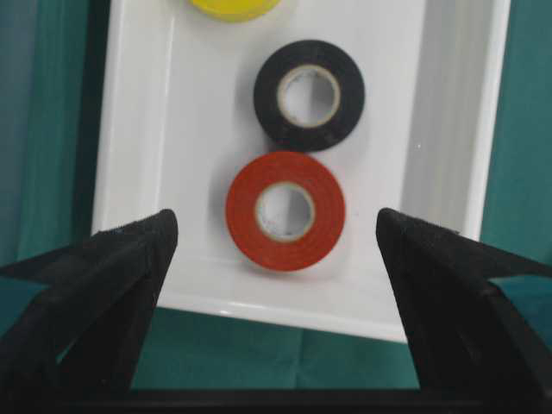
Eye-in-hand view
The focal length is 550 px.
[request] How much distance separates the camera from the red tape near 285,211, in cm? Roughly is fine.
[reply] 36 cm
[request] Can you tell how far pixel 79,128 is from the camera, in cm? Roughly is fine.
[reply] 37 cm
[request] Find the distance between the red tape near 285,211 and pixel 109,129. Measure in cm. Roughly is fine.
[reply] 12 cm
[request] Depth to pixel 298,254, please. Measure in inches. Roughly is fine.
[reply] 13 in
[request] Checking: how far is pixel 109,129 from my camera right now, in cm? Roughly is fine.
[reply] 32 cm
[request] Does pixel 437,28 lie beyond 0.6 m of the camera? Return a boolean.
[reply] false
